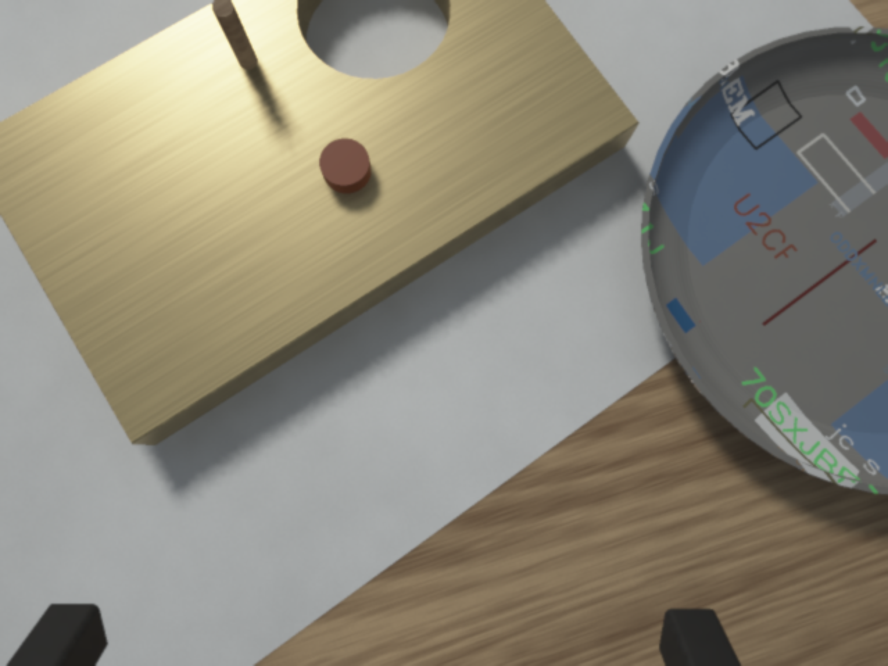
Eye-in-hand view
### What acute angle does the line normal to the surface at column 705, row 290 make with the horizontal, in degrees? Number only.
90

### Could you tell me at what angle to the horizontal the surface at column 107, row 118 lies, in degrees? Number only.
0

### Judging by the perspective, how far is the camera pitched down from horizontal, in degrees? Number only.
79

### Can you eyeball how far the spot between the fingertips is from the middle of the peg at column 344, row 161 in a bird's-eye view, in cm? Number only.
12

